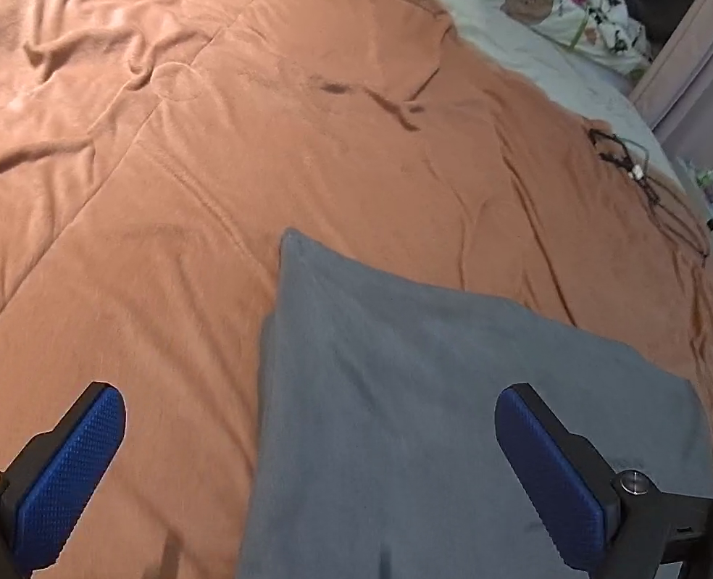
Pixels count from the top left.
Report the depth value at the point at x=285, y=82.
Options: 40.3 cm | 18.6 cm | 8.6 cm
40.3 cm

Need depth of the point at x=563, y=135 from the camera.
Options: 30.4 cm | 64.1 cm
64.1 cm

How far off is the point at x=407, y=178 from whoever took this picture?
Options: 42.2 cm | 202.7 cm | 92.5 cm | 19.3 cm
42.2 cm

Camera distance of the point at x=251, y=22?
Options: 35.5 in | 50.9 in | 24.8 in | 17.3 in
17.3 in

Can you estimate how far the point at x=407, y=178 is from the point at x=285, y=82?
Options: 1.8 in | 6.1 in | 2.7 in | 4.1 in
6.1 in

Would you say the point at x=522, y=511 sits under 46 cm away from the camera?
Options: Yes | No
Yes

